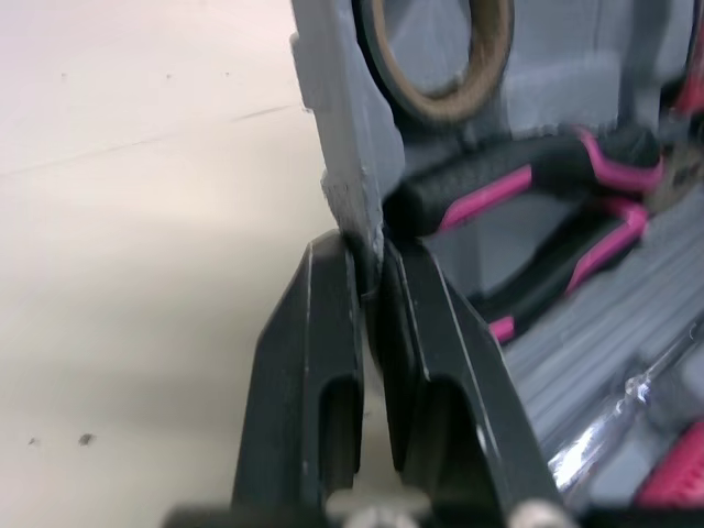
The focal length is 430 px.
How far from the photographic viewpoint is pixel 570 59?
12.0 centimetres

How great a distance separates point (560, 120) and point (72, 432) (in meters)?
0.158

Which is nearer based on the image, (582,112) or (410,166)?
(410,166)

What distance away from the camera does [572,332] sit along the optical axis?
13.3 centimetres

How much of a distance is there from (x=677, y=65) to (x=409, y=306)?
0.137 m

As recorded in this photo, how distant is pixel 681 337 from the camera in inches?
5.31

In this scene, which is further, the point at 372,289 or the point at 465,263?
the point at 465,263

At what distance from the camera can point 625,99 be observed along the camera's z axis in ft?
0.444

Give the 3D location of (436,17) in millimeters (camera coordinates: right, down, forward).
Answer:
(18, -52, 90)

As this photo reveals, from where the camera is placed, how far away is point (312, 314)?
6.5 centimetres

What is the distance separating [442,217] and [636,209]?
0.255 feet

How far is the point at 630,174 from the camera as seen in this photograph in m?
0.122

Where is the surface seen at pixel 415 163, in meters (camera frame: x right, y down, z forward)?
(0.013, -0.022, 0.093)

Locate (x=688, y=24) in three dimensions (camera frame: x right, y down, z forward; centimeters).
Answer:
(10.5, -7.5, 13.3)

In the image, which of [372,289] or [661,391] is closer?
[372,289]

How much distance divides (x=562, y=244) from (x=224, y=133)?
0.542ft

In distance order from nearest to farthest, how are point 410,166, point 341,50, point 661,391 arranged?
point 341,50
point 410,166
point 661,391

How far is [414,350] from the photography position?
2.39 inches

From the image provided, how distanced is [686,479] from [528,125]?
9.9cm

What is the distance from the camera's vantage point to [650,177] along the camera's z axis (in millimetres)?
128

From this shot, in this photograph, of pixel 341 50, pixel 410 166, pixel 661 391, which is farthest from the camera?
pixel 661 391

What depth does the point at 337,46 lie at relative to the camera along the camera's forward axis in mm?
66

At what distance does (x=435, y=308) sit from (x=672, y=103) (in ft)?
0.444
